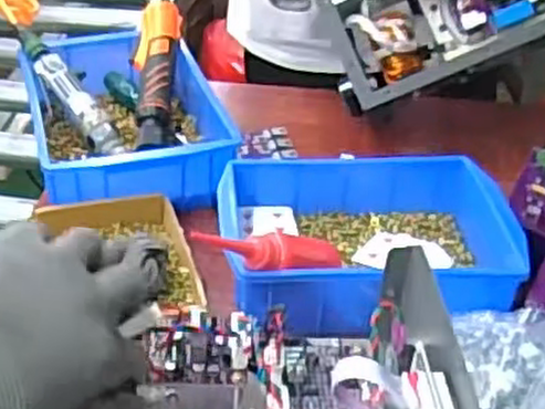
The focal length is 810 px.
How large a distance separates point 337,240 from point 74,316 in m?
0.501

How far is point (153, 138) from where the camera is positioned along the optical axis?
0.902 m

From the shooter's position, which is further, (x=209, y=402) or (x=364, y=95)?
(x=364, y=95)

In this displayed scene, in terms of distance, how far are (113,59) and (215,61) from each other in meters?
0.736

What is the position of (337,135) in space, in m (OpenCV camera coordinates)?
(0.079, -0.088, 1.050)

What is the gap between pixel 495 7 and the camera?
35.19 inches

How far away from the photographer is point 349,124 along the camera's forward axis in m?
1.041

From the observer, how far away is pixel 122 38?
1.012m

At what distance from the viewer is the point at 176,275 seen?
2.441ft

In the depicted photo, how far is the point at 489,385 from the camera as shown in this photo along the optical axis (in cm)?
64.5

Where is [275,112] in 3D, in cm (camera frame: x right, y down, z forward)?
(0.2, -12.3, 108.8)

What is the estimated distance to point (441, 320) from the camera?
0.436 m

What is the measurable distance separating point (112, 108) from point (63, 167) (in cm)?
22.4

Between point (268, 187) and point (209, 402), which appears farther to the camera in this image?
point (268, 187)

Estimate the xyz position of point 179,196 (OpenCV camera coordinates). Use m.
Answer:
(-0.098, -0.009, 0.842)

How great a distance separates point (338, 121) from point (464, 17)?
0.212 metres

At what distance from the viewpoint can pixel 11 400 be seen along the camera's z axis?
326 millimetres

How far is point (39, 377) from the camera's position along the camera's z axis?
331mm

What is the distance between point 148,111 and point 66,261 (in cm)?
56.4

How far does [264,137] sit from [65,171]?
0.266 m
